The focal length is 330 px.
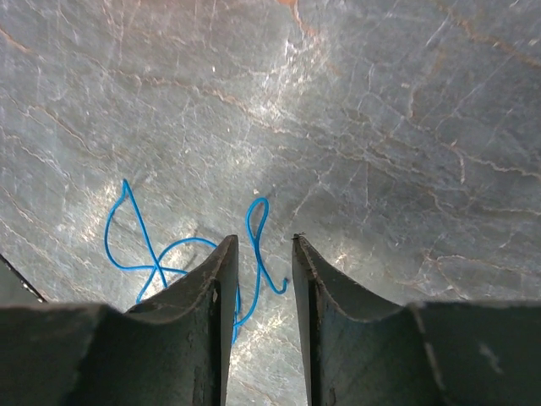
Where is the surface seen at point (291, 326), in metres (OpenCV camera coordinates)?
(0.013, 0.070, 0.187)

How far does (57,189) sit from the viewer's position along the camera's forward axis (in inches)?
9.07

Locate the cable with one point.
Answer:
(258, 224)

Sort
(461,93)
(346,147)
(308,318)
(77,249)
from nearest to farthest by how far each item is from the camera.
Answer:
(308,318)
(461,93)
(346,147)
(77,249)

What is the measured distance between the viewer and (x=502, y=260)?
0.442 feet

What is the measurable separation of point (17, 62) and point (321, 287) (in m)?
0.24

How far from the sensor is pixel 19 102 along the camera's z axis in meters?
0.22

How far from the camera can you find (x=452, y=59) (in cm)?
12.1

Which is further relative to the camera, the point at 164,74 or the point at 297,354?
the point at 297,354

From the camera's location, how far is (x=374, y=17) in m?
0.13

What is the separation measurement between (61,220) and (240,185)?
0.504 feet

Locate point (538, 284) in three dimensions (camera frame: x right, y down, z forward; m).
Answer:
(0.109, 0.033, 0.132)

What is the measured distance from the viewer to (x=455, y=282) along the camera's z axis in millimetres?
145

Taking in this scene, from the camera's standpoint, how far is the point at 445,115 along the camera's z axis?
12.7 centimetres

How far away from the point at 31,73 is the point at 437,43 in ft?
0.75

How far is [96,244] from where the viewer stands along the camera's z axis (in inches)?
9.10

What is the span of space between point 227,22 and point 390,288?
0.14m

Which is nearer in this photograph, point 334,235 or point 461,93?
point 461,93
